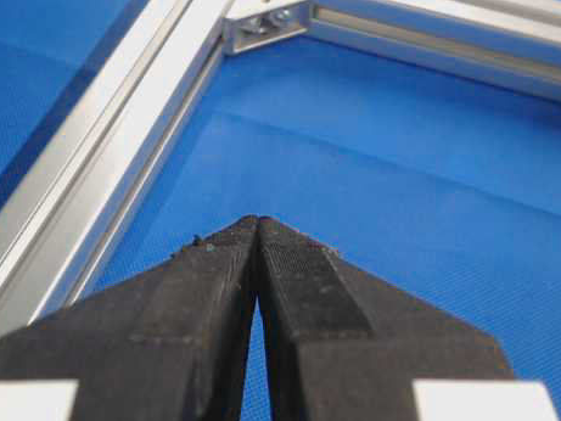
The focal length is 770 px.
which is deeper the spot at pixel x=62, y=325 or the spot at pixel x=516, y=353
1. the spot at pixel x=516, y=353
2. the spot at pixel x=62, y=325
1
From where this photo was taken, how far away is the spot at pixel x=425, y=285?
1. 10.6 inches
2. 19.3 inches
1
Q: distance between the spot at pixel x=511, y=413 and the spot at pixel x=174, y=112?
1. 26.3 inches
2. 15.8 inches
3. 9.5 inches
3
